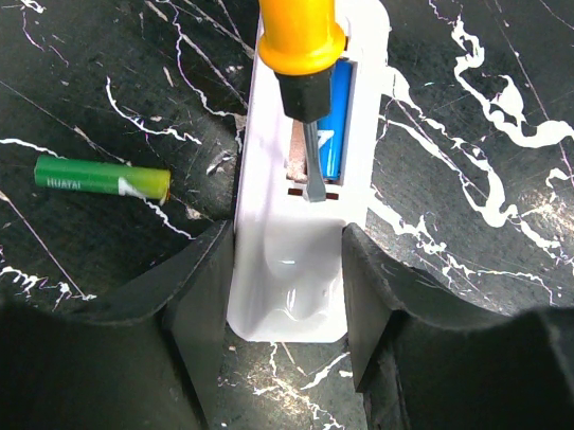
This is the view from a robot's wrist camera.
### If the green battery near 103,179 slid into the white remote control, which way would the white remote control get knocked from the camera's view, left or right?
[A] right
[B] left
A

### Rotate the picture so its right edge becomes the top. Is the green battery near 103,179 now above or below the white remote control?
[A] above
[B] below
B

